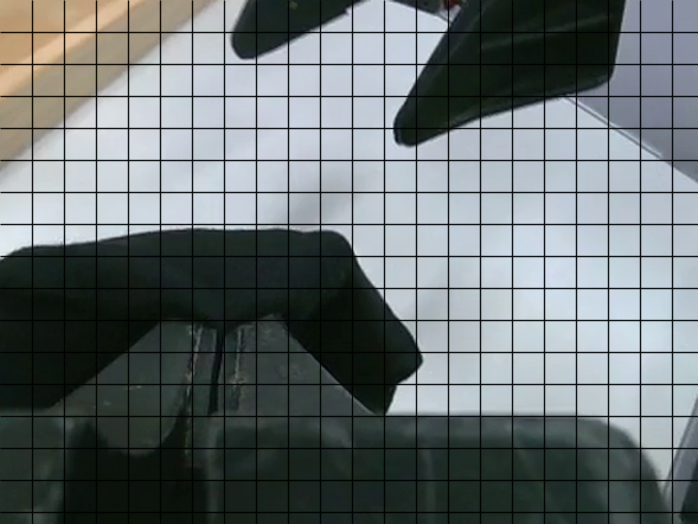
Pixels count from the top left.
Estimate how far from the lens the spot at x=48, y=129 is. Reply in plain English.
Looks like 42.1 centimeters.
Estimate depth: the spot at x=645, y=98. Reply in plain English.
It's 71.1 centimeters away.
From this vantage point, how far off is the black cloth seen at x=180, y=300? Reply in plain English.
I'd estimate 11.3 centimeters.
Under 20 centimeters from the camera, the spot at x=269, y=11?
No
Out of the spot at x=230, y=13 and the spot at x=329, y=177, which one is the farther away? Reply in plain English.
The more distant is the spot at x=230, y=13.
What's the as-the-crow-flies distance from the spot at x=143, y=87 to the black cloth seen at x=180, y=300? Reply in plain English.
About 40.8 centimeters, straight-line.
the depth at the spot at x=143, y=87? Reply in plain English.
The spot at x=143, y=87 sits about 48.3 centimeters away.
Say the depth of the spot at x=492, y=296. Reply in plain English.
Around 47.1 centimeters.
